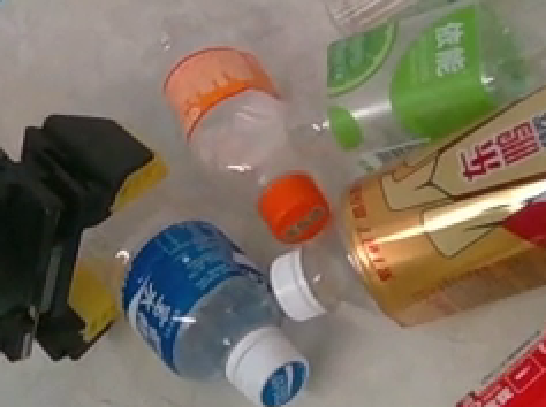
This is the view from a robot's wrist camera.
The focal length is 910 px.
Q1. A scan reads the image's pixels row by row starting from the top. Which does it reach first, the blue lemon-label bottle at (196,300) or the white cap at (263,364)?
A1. The blue lemon-label bottle.

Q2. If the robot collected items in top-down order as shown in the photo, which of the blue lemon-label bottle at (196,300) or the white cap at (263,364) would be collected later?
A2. The white cap.

